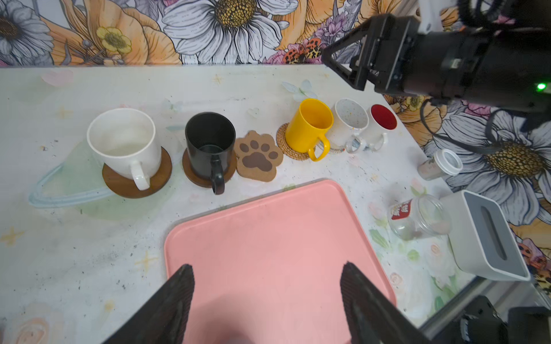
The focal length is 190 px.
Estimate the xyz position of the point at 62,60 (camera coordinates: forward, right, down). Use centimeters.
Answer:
(44.2, -47.2, -22.5)

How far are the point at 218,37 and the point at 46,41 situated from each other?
0.360m

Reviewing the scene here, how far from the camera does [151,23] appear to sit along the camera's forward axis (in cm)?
44.3

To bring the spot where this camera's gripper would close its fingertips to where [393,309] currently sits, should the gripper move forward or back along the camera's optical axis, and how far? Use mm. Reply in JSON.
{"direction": "back", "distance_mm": 29}

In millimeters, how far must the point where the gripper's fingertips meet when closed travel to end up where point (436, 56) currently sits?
235

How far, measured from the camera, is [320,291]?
13.85 inches

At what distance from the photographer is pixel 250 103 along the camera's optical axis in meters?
0.522

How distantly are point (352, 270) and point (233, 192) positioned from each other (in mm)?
329

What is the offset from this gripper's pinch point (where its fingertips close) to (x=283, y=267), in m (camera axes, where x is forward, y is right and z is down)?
(0.259, 0.028, 0.123)

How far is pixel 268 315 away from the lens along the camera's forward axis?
12.39 inches

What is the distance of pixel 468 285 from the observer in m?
0.443

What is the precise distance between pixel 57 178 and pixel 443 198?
86.1 centimetres

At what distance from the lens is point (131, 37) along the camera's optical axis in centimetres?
45.2

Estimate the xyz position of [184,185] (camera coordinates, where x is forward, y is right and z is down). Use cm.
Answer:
(37.8, -16.5, 3.5)

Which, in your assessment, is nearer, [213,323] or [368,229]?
[213,323]

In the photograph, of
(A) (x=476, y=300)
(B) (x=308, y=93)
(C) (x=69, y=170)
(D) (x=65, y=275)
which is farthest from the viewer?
(B) (x=308, y=93)

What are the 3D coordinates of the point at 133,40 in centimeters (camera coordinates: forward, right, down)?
(45.9, -32.1, -27.8)

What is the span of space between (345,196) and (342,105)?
21.1 centimetres

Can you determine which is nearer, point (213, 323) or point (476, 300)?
point (213, 323)

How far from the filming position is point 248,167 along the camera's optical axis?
425 mm

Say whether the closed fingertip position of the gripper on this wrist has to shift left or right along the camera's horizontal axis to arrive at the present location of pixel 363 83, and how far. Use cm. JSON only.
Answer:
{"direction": "right", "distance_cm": 10.8}

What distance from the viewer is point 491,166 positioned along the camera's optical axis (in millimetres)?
538

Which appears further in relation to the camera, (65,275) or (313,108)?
(313,108)

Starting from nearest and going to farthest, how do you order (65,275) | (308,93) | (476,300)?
(65,275)
(476,300)
(308,93)

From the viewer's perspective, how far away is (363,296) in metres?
0.075

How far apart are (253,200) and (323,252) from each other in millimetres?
171

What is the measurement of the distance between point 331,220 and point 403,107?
56.7 centimetres
